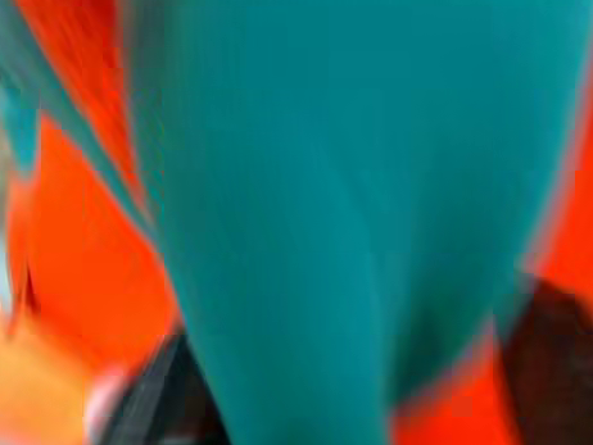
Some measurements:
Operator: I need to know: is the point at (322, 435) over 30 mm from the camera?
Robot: yes
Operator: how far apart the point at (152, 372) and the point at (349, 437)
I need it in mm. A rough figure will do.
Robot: 28 mm
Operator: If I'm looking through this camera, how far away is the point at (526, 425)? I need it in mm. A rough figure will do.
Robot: 79 mm
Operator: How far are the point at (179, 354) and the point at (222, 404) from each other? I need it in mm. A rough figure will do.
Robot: 9 mm
